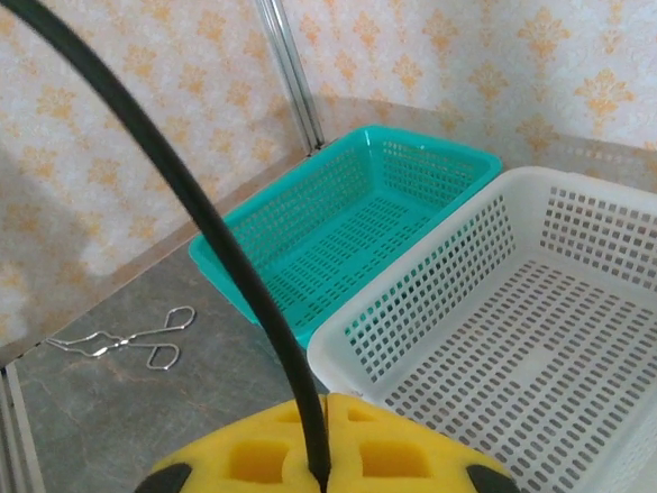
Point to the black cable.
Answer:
(222, 242)

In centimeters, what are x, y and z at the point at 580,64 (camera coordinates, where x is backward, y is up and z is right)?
(-47.9, 19.9, 27.6)

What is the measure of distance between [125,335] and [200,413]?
215 millimetres

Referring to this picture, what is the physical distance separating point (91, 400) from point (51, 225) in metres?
0.308

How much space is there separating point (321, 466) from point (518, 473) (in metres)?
0.379

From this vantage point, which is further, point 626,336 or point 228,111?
point 228,111

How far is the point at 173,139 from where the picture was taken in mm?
787

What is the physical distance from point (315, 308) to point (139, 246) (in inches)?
16.58

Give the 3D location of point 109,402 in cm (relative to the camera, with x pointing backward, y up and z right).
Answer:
(-55.9, -20.1, -28.2)

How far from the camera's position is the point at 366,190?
0.724 m

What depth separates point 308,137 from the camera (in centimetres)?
95.2

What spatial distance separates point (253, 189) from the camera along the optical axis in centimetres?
93.3

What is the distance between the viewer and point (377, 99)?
0.759 metres

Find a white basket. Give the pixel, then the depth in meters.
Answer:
(436, 276), 0.472 meters

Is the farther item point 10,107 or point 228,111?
point 228,111

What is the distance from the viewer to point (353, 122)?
0.852m

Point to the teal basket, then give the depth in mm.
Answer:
(413, 153), 640 mm

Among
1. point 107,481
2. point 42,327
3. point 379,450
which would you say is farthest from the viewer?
point 42,327

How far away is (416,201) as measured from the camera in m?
0.672

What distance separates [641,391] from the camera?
38.7 cm
